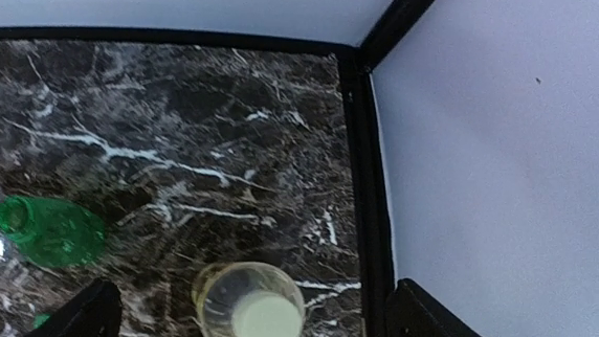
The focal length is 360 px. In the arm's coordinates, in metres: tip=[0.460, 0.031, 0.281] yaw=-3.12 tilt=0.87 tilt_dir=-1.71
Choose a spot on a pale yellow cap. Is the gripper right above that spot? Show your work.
Pale yellow cap: pixel (267, 322)
Where the gripper would land: (221, 284)
Offset right in the image ~ 0.018 m
Offset up in the image ~ -0.017 m
Image right, in the arm's axes = (cos(yaw), sin(yaw)) = (cos(-3.12), sin(-3.12)) = (-1.000, -0.022)
Image up, in the arm's axes = (-sin(yaw), cos(yaw)) = (0.022, -1.000)
Move = offset right * image right + offset up * image up = 0.018 * (-1.000, -0.022) + (-0.017) * (0.022, -1.000) = (-0.018, 0.017) m
Target = tip + move = (0.460, 0.031) + (-0.018, 0.017) = (0.442, 0.048) m
Length of the move = sqrt((-0.018)**2 + 0.017**2) = 0.025 m
Lined up (within 0.02 m)? 0.025 >= 0.02, so no
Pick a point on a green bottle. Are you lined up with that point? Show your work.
Green bottle: pixel (58, 233)
Where the gripper would land: (221, 284)
Offset right in the image ~ -0.116 m
Offset up in the image ~ 0.025 m
Image right, in the arm's axes = (cos(yaw), sin(yaw)) = (cos(-3.12), sin(-3.12)) = (-1.000, -0.022)
Image up, in the arm's axes = (-sin(yaw), cos(yaw)) = (0.022, -1.000)
Move = offset right * image right + offset up * image up = -0.116 * (-1.000, -0.022) + 0.025 * (0.022, -1.000) = (0.117, -0.022) m
Target = tip + move = (0.460, 0.031) + (0.117, -0.022) = (0.577, 0.009) m
Length of the move = sqrt(0.117**2 + (-0.022)**2) = 0.119 m
Lined up (within 0.02 m)? 0.119 >= 0.02, so no
